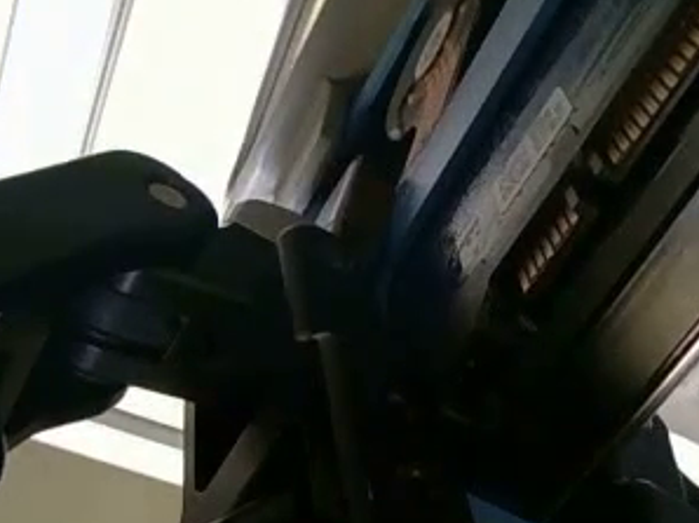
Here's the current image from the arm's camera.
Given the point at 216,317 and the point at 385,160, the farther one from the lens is the point at 385,160.
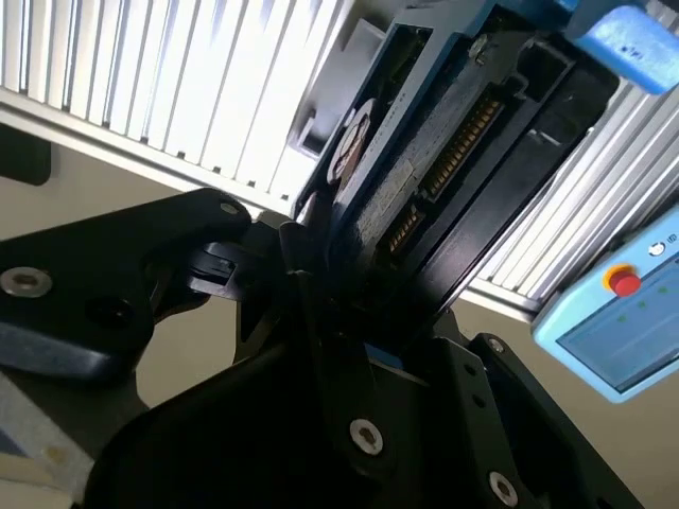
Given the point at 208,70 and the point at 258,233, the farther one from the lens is the point at 208,70.
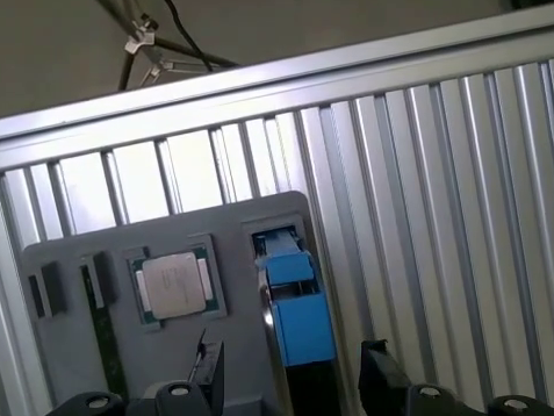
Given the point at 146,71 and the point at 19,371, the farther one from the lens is the point at 146,71.
